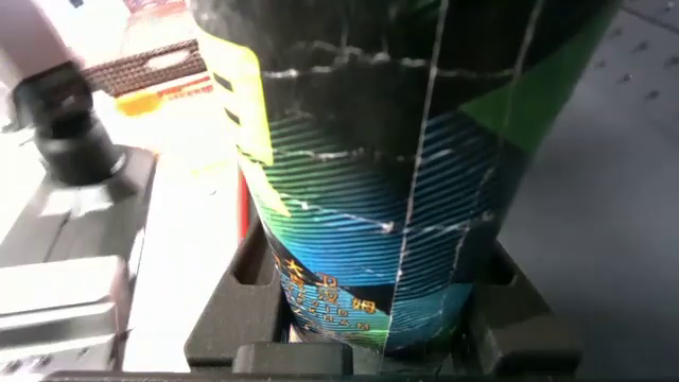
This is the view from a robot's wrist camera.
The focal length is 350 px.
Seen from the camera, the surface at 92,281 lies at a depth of 348 mm.
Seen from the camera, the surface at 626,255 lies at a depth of 195 mm.
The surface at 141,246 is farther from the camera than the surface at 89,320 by 79 mm.
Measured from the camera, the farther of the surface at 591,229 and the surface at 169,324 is the surface at 169,324.
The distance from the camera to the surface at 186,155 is 535 mm.
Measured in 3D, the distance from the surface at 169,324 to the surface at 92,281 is 91 mm.
